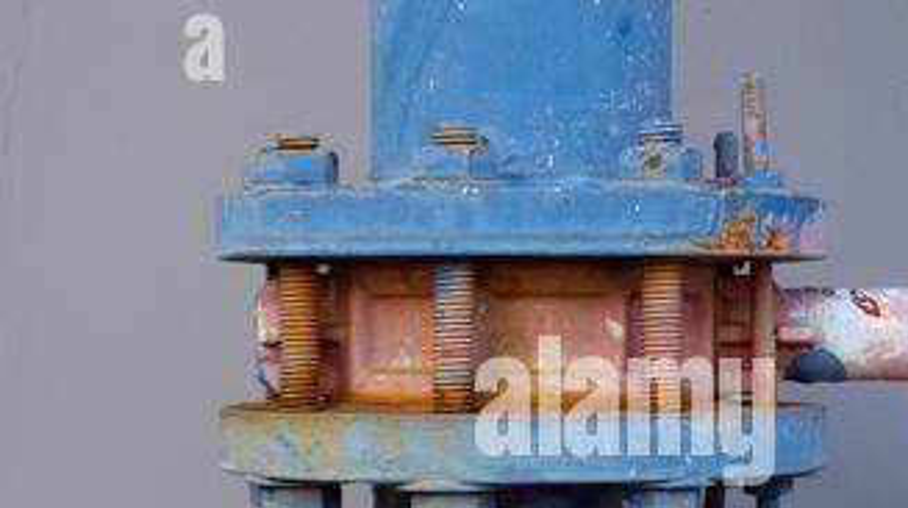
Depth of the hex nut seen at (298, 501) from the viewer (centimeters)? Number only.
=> 117.1
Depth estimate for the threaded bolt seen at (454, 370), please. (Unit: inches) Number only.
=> 44.6
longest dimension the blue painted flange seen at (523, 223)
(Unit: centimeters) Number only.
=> 21.6
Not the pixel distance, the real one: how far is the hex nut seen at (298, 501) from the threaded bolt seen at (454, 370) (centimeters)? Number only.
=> 8.5
